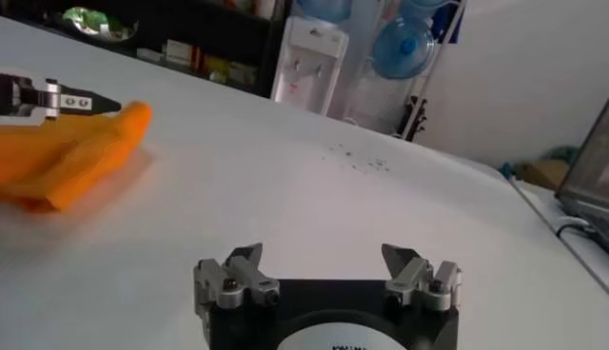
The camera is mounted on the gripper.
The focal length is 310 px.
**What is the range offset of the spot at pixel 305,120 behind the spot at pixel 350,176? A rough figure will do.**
approx. 15 centimeters

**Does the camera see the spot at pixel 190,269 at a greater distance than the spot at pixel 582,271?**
no

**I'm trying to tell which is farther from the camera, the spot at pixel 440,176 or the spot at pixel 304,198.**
the spot at pixel 440,176

